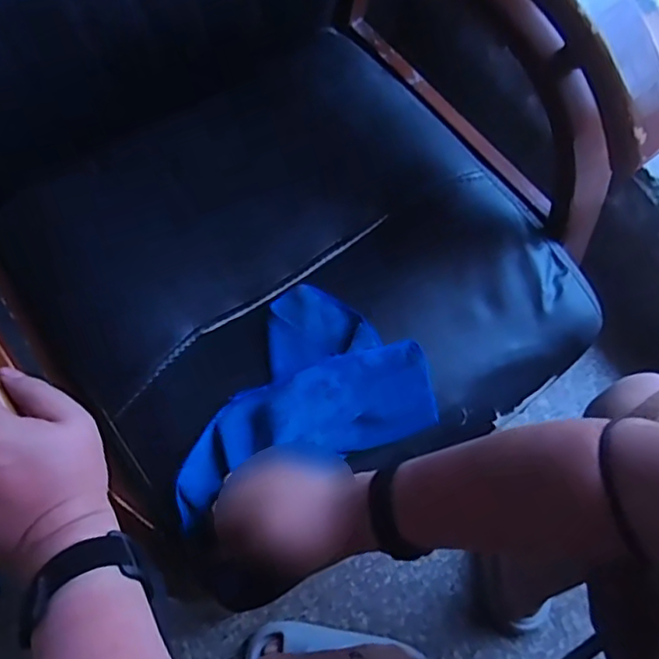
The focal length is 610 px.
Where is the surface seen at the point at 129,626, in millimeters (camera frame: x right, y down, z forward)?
(-97, 144, 295)

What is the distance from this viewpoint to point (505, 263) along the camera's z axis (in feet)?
2.099

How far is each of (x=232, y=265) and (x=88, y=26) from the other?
0.262 meters

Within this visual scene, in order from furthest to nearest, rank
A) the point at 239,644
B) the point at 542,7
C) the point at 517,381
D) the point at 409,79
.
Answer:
the point at 239,644
the point at 409,79
the point at 517,381
the point at 542,7

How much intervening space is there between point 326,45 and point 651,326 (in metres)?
0.703

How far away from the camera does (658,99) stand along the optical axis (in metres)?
0.500

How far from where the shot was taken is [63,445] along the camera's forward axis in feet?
1.160

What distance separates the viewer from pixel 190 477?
54.4 cm

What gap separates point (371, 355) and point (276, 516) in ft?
0.604

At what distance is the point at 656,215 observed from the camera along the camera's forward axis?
0.914 metres

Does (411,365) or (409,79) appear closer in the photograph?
(411,365)

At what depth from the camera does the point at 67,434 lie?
35.7 cm

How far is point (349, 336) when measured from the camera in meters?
0.604

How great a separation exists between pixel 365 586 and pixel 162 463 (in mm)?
508

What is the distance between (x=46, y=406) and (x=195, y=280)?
12.44 inches

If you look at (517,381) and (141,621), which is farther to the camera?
(517,381)

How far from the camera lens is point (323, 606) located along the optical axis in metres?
0.936

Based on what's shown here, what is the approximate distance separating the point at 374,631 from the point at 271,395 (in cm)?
55.3

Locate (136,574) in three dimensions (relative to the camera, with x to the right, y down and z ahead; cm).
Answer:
(-10.6, 13.5, 33.4)

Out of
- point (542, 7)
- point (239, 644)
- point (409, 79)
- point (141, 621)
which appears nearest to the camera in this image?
point (141, 621)

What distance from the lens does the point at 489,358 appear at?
24.82 inches

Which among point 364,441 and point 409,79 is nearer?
point 364,441

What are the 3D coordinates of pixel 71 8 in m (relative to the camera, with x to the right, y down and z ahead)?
(-0.228, -0.285, 0.540)
